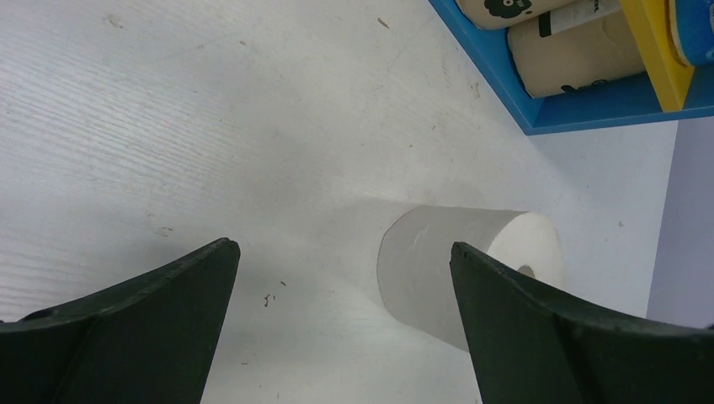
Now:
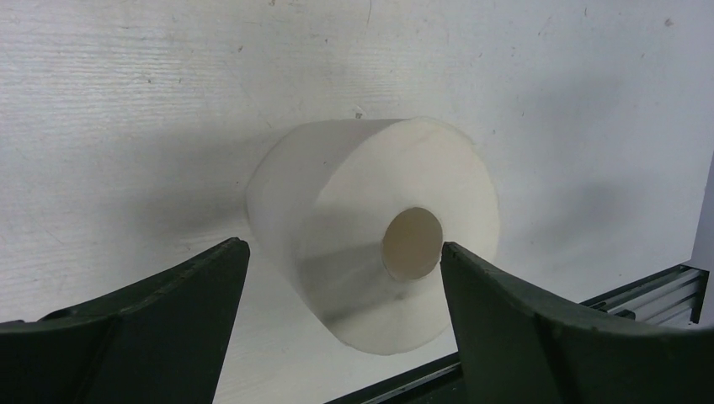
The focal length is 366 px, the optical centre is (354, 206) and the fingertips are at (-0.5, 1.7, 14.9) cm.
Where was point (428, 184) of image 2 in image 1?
[535, 255]
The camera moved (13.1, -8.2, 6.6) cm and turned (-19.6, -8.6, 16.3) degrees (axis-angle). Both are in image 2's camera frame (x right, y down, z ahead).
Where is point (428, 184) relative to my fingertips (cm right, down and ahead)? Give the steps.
Same point in image 1: (535, 255)
Lens distortion: small
With the camera's turn undone = (535, 255) rotated by (19.6, 8.6, -16.3) degrees = (607, 59)
Parallax in x = 607 - 428 = 179 px
Pixels from centre = 607 - 354 = 253 px
Depth = (focal length * move right - pixels from centre * move ahead) / parallax = (366 * 13.1 - 253 * 6.6) / 179 = (4794.6 - 1669.8) / 179 = 3124.8 / 179 = 17.5 cm
Right of the camera = (x - centre x) * depth / focal length = (428 - 354) * 17.5 / 366 = 3.5 cm
Down from the camera = (y - centre y) * depth / focal length = (184 - 206) * 17.5 / 366 = -1.1 cm
From the fingertips = (right, down, depth) - fingertips = (3.5, -1.1, 17.5) - (-0.5, 1.7, 14.9) = (4.0, -2.8, 2.6) cm
Would closing now pinch that exact spot? no
